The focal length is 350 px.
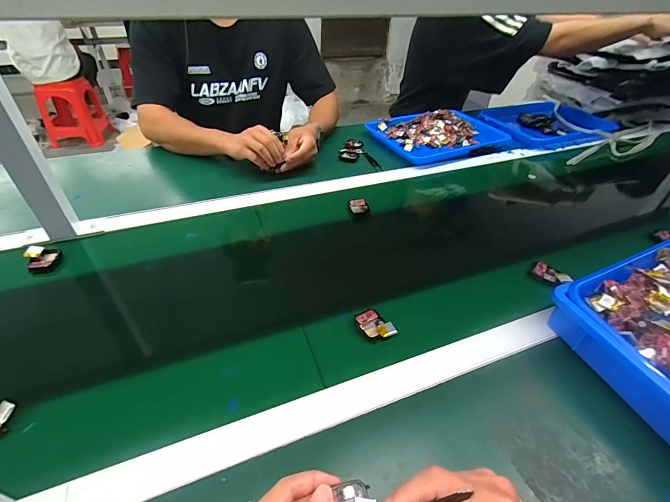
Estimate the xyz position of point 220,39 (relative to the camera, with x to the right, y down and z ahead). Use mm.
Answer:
(-277, -512, 843)

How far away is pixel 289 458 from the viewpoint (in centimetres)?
35.0

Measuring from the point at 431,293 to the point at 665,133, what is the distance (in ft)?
3.218

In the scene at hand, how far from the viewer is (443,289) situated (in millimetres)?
709

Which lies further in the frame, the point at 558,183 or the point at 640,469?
the point at 558,183

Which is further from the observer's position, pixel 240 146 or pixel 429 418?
pixel 240 146

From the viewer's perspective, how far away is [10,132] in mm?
466

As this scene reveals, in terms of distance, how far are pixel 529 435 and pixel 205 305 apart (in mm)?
925

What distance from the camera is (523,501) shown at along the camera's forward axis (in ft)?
1.087

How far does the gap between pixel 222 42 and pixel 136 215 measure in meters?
0.500

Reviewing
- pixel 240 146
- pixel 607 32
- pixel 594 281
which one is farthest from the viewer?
pixel 607 32

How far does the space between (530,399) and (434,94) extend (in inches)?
39.38

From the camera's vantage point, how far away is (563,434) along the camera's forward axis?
38.0 cm

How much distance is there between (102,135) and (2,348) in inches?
86.81

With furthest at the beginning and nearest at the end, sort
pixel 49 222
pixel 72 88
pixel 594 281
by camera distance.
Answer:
pixel 72 88
pixel 49 222
pixel 594 281

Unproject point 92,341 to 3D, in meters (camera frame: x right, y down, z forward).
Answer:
(-0.532, 0.198, 0.765)

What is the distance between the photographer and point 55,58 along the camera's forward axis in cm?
199.2

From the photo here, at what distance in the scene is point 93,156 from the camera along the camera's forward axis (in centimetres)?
73.3

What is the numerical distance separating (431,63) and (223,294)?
96.6 centimetres

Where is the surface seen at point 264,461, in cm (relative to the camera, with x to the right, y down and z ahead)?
(-7.0, 20.8, 34.4)

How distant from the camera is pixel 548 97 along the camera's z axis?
1.187m

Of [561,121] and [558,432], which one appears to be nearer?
[558,432]

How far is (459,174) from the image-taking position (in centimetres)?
121.9
